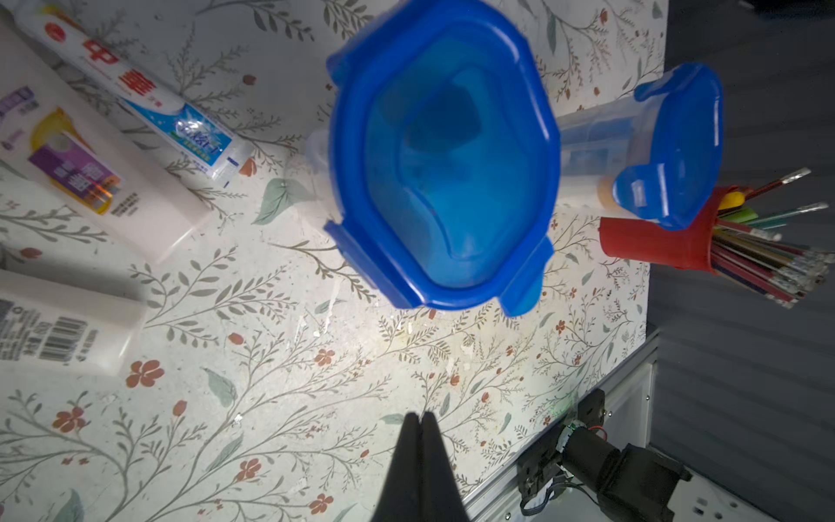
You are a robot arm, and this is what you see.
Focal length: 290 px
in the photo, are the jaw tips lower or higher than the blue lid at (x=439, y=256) Lower
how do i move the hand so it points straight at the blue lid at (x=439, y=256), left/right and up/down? 0.3in right, 1.9in up
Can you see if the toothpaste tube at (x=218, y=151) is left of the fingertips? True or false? True
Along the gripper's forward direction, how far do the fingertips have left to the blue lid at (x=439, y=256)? 0.8in
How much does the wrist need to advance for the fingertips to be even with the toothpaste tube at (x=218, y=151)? 4.5in
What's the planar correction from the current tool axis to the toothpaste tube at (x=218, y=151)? 4.4in left, 2.6in up
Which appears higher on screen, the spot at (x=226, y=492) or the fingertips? The fingertips
